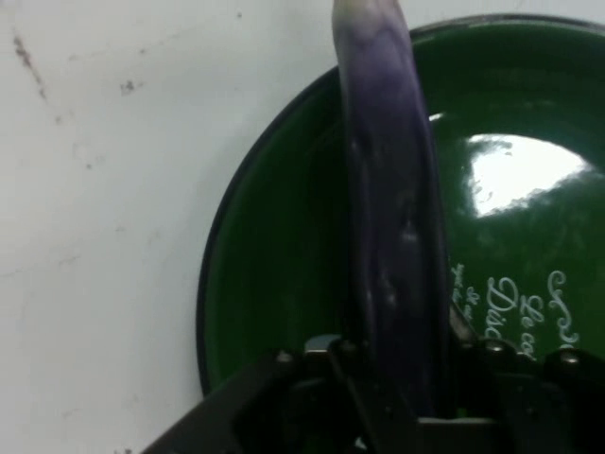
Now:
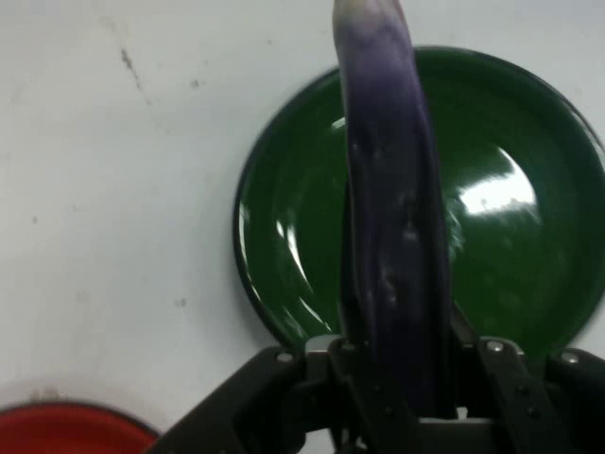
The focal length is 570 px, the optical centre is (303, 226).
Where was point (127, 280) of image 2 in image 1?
[40, 419]
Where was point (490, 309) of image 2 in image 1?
out of view
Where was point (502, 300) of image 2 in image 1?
out of view
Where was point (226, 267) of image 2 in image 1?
[194, 394]
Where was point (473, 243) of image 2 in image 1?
[588, 348]
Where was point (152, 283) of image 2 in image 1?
[80, 423]
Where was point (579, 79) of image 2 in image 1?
out of view
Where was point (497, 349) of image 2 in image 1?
on the gripper
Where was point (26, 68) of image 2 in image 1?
out of view
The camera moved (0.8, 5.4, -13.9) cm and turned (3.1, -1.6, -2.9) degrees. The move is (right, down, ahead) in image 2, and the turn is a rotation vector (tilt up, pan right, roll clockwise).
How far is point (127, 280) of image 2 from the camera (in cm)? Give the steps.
In image 1: (40, 419)
Lens distortion: small
Corrected for the turn = (40, 419) rotated by (-3.1, 1.6, 2.9) degrees = (44, 438)
Shift in y = 438 - 280 = 158 px
Pixels from centre = 438 - 226 = 212 px
Depth = (focal length * move down - pixels from centre * move ahead) / shift = (570 * 5.4 - 212 * (-13.9)) / 158 = (3078 - (-2946.8)) / 158 = 6024.8 / 158 = 38.1 cm
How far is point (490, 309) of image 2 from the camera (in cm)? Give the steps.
In image 1: out of view, so can't triangulate
Depth by eye ~ 34.3 cm
